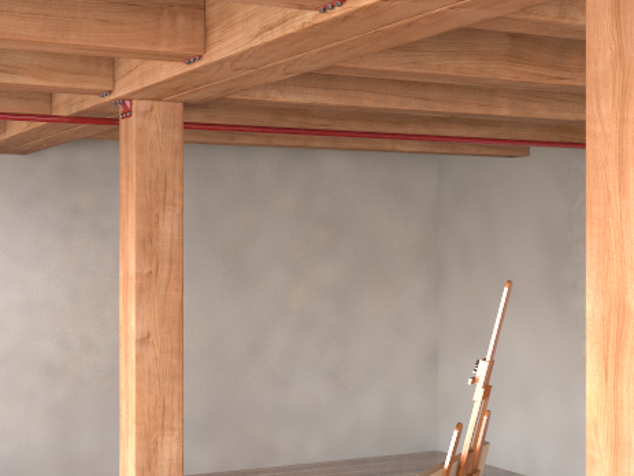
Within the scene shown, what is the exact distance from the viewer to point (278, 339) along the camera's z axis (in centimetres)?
1247

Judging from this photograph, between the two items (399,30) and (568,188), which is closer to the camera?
(399,30)

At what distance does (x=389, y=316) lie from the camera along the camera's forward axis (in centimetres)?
1302

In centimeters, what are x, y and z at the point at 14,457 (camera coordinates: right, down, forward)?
(-276, 201, 1133)

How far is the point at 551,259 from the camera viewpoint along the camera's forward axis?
11.4 metres

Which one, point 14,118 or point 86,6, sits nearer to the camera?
point 86,6

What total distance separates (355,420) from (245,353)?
146 centimetres

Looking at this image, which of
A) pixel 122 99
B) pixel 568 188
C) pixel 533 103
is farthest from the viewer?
pixel 568 188

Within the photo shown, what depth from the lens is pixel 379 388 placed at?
13.0 meters

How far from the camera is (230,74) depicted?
5960 mm

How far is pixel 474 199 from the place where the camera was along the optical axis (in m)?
12.6

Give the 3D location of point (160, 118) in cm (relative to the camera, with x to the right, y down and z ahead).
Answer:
(-89, -68, 706)

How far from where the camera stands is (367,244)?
1291 cm

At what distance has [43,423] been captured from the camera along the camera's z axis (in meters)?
11.4

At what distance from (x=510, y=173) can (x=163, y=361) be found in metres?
5.87

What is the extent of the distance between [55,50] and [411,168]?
7.93m

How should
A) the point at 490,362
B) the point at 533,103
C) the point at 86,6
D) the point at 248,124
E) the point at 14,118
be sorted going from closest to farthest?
the point at 490,362
the point at 86,6
the point at 14,118
the point at 533,103
the point at 248,124

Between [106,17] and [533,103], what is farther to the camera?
[533,103]

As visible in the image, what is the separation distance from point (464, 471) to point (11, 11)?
9.17 ft

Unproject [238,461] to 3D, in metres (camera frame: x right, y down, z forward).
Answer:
(-0.78, 2.24, 12.27)

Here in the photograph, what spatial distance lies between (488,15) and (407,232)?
8797 millimetres

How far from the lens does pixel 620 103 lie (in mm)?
3135

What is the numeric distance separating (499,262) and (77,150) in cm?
426
